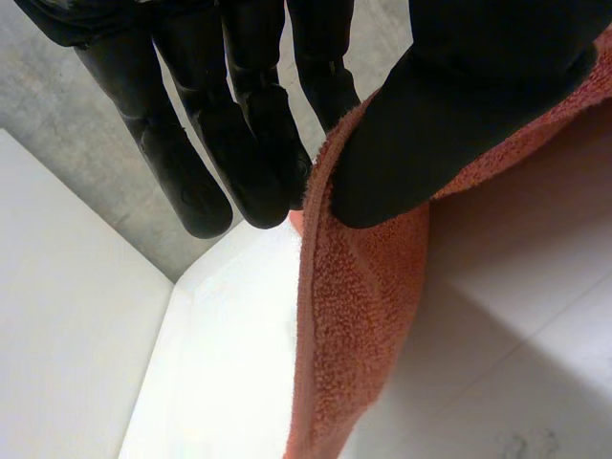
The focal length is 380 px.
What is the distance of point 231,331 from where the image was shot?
36.4cm

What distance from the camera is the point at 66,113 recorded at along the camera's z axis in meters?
0.571

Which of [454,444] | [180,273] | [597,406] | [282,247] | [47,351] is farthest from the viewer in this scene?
[180,273]

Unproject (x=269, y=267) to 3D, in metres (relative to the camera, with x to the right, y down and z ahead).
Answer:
(-0.042, 0.039, 0.422)

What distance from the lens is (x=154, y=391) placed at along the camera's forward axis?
0.379 metres

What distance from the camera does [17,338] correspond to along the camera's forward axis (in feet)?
1.083

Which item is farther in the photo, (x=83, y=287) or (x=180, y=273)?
(x=180, y=273)

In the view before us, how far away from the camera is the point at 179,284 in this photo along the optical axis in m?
0.623

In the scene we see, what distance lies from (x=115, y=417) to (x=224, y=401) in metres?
0.143

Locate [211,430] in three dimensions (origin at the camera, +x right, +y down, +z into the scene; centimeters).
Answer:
(-6.9, 14.4, 27.0)

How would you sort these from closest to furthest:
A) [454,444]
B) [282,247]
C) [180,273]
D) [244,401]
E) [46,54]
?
[454,444] → [244,401] → [282,247] → [46,54] → [180,273]

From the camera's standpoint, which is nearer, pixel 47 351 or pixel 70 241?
pixel 47 351

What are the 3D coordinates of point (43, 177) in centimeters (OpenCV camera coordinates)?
(-39.3, -8.3, 55.5)

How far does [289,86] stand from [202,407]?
503mm

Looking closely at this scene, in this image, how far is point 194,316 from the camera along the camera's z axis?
464 mm

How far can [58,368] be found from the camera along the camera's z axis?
0.342 metres

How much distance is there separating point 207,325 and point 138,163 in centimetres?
33.7

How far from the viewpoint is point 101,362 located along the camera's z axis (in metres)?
0.389

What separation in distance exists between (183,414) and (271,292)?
0.428 ft

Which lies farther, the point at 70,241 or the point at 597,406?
the point at 70,241

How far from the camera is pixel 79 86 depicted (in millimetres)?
565

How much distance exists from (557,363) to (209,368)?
27.7cm

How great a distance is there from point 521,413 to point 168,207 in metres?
0.600
